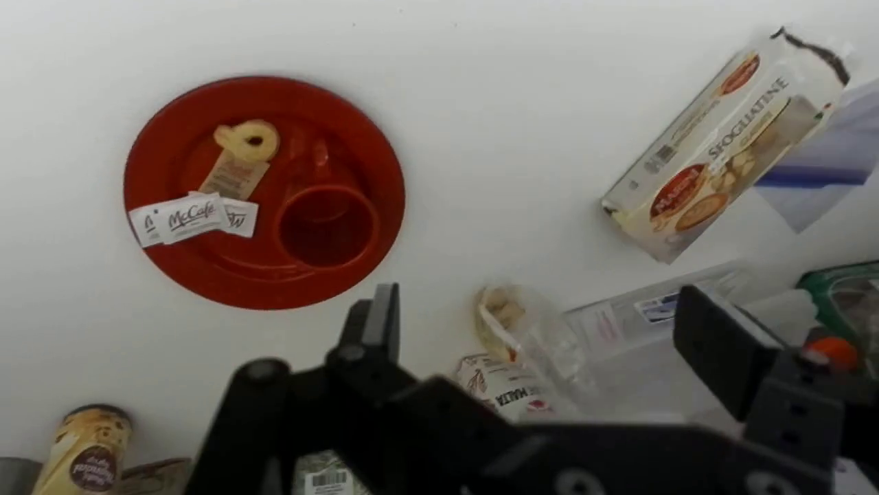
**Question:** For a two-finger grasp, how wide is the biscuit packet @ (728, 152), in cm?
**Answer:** Approx. 12 cm.

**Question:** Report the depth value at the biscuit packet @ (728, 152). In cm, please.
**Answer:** Approx. 53 cm.

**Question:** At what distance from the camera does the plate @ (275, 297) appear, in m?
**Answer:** Approx. 0.55 m.

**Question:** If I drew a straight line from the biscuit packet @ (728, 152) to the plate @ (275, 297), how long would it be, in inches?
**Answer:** Approx. 20 in.

